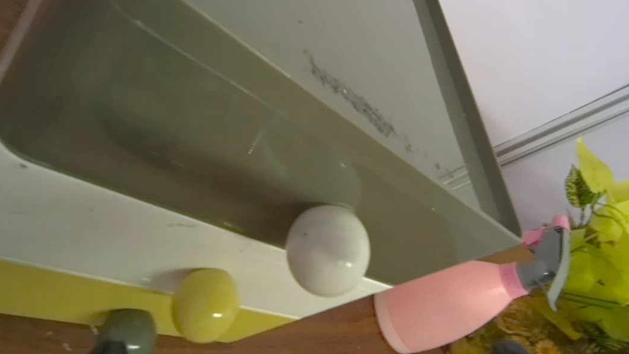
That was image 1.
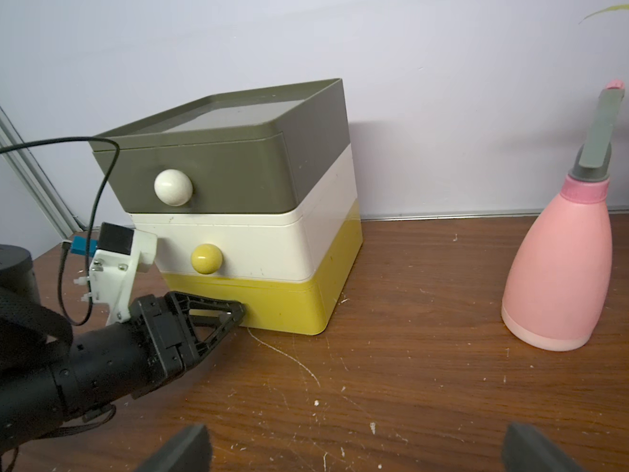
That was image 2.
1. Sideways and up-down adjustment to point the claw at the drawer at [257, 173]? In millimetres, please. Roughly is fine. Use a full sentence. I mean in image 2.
In the plane at right angles to the fingers, the tool must move to align with the drawer at [257, 173] by 74 mm to the left and 31 mm up.
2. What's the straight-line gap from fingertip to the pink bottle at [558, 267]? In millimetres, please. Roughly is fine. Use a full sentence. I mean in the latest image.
The straight-line distance between the gripper tips and the pink bottle at [558, 267] is 256 mm.
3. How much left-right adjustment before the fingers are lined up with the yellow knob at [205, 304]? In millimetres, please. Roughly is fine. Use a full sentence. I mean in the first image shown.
To line the gripper up with the yellow knob at [205, 304], it needs to move 47 mm to the left.
